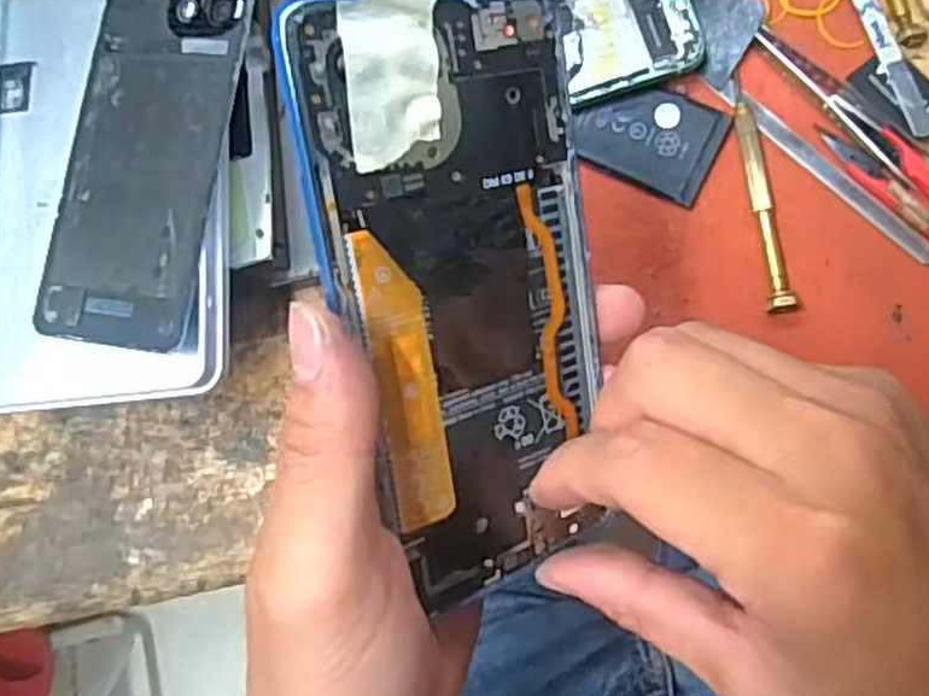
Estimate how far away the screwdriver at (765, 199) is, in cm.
35.0
